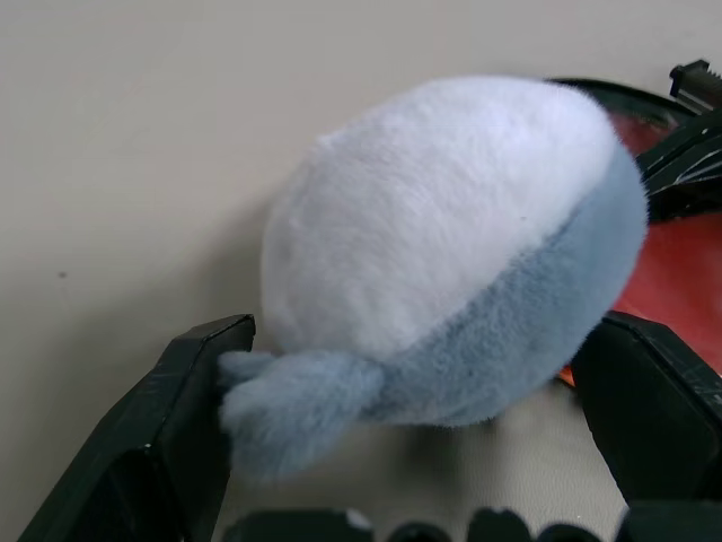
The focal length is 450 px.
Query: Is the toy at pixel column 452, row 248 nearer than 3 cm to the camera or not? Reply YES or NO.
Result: NO
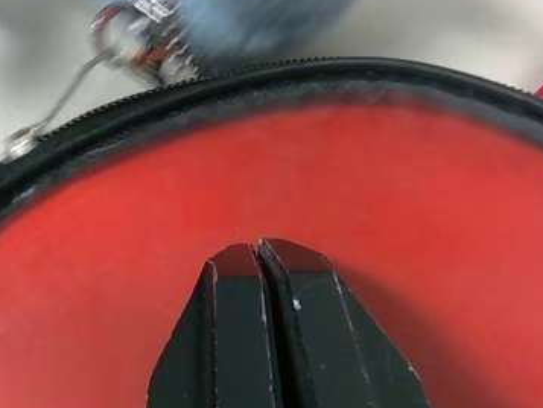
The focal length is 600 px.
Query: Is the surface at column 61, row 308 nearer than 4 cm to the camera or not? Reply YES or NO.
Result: NO
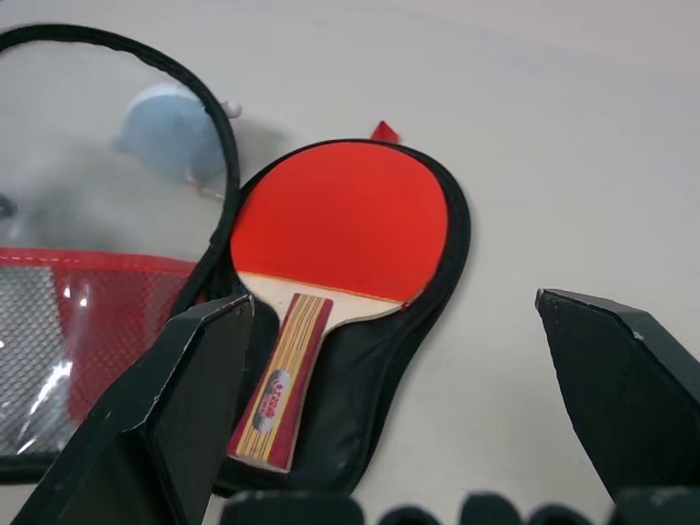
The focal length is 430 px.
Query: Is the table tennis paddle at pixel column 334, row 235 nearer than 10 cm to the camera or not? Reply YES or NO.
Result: NO
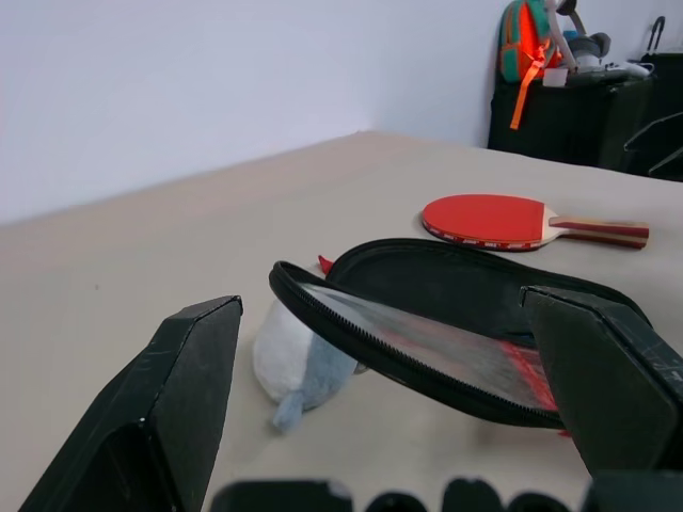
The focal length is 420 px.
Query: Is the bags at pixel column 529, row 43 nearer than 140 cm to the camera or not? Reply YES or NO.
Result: YES
